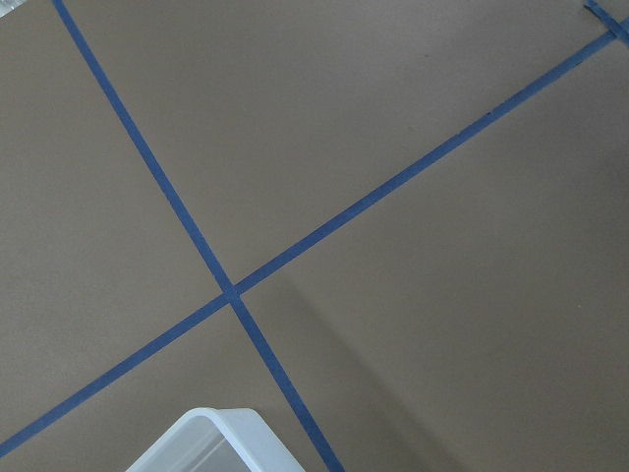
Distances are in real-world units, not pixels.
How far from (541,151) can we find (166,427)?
37.5 cm

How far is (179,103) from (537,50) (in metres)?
0.325

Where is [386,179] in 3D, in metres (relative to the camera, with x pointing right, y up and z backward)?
(0.061, 0.050, -0.387)

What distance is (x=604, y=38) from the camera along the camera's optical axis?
15.40 inches

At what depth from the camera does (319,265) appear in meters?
0.377

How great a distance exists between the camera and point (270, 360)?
364 millimetres

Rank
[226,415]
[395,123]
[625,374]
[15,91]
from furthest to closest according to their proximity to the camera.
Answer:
[15,91], [395,123], [625,374], [226,415]

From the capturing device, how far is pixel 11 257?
0.417 meters

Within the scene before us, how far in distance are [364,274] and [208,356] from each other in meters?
0.142

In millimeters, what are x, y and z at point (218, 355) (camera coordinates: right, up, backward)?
(-78, -95, -370)

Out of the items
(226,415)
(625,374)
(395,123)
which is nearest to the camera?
(226,415)

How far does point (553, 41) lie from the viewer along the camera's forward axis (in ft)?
1.301

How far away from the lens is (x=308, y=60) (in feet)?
1.393

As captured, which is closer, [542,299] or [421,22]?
[542,299]

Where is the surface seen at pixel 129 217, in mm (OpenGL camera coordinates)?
(-167, 19, -411)

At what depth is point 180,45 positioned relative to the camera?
17.59 inches

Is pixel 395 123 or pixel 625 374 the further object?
pixel 395 123

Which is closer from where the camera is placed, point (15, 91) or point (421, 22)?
point (421, 22)

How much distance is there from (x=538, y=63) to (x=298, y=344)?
31.4 cm

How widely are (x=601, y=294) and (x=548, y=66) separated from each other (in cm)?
19.7

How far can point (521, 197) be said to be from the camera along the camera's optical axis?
36.9cm

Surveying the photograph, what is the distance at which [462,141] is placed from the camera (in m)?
0.386

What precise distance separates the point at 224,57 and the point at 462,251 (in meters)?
0.283
